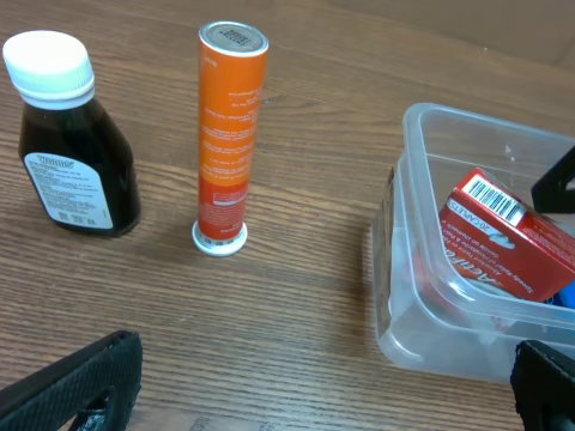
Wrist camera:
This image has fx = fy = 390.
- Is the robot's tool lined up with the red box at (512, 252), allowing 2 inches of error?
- no
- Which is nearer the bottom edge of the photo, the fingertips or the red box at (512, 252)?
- the fingertips
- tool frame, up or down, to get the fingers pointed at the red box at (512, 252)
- down
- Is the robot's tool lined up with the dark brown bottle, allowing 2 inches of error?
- no
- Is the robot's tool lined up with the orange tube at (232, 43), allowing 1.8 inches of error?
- no
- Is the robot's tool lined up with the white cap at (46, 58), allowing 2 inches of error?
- no
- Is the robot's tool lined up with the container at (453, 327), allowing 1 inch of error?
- no
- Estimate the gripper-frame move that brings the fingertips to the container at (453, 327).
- right 2.2 inches, down 1.8 inches and forward 2.3 inches
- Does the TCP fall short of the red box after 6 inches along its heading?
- no
